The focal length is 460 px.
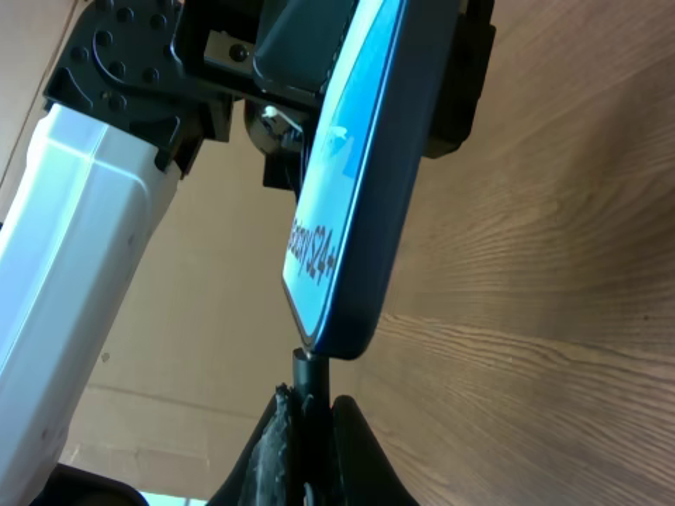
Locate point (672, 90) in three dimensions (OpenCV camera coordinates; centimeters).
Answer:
(23.0, -11.2, 31.4)

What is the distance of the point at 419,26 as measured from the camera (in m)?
0.06

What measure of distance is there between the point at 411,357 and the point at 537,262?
0.28 metres

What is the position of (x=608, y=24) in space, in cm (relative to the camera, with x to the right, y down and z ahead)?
(23.4, -19.8, 39.5)

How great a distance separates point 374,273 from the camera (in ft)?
0.20

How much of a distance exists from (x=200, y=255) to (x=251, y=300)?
0.386 ft

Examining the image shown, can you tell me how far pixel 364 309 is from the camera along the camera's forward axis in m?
0.06

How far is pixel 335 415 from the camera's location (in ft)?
0.27

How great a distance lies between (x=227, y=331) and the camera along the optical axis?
788 mm

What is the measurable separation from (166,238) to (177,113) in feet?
2.02

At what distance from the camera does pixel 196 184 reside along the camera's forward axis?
797 mm

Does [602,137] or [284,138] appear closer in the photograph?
[284,138]

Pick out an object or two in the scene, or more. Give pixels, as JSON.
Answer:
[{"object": "thin black charger cable", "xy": [303, 368]}]

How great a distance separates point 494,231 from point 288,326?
1.428 feet

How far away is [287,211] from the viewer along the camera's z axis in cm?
83.4

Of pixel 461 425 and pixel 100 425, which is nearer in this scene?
pixel 461 425

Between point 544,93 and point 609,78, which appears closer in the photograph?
point 609,78

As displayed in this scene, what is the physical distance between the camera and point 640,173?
0.33 metres
